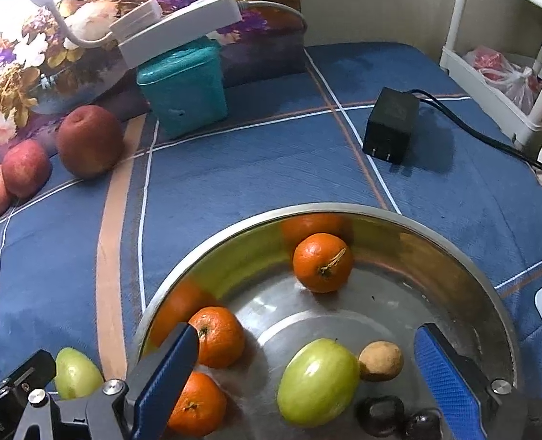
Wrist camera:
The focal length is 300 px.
Which is more close to camera, pixel (x=404, y=196) or pixel (x=409, y=227)? -> pixel (x=409, y=227)
Which is more close to camera, pixel (x=179, y=436) or pixel (x=167, y=354)? -> pixel (x=167, y=354)
For this image, determine the depth of pixel (x=454, y=293). -> about 155 mm
How far would I have to move to get from pixel (x=409, y=227) to pixel (x=454, y=293) in a straight line? -> about 53 mm
What's the distance from my viewpoint to pixel (x=84, y=370)? -> about 149 mm
From this vantage point, how far off is pixel (x=273, y=243)? -> about 189 mm
